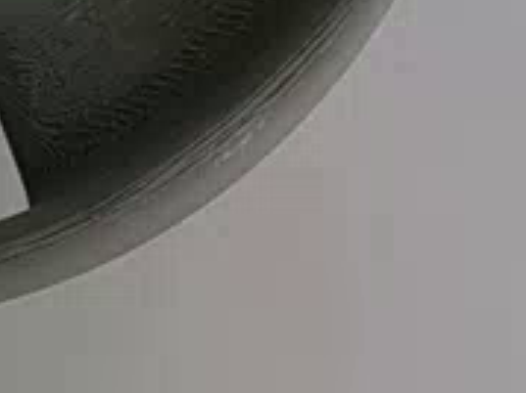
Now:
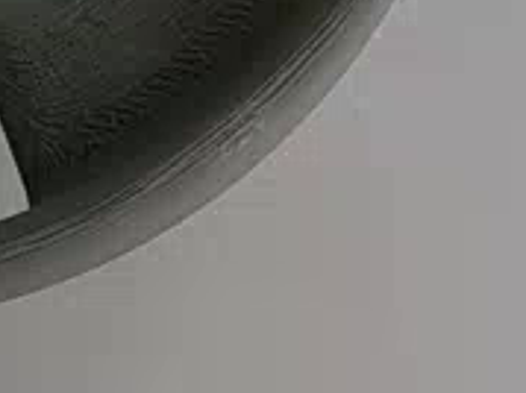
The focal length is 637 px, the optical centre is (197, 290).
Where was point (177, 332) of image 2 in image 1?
[155, 338]
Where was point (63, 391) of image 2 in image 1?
[55, 388]
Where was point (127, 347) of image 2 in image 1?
[111, 350]
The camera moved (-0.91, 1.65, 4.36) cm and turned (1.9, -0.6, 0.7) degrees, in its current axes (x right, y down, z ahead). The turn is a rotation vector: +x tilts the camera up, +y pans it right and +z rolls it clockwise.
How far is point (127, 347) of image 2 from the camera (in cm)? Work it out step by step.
Match in image 1: (111, 350)
Lens distortion: small
Without the rotation = (111, 350) rotated by (-1.9, 0.6, -0.7) degrees = (118, 372)
Disparity in y = 372 - 347 = 25 px
Pixels from centre = 372 - 290 = 82 px
Depth = (focal length * move down - pixels from centre * move ahead) / disparity = (637 * 1.65 - 82 * 4.36) / 25 = (1051.05 - 357.52) / 25 = 693.53 / 25 = 27.7 cm
